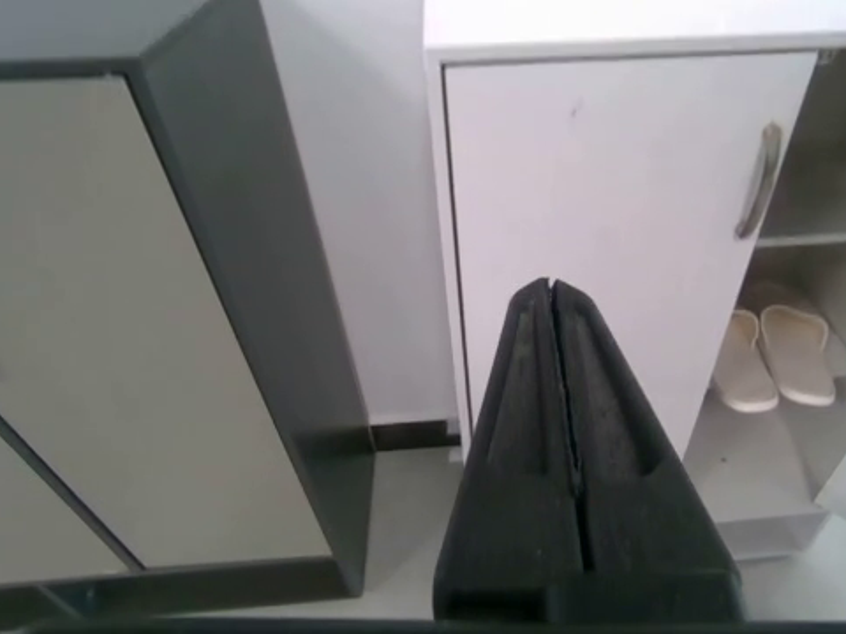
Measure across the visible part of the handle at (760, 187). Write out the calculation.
Actual size: about 8.8 cm
Edges: (746, 239), (777, 125)
Size in pixels = sqrt((777 - 746)^2 + (239 - 125)^2) = 118 px
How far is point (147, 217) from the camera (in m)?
0.393
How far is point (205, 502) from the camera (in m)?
0.628
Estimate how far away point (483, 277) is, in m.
0.452
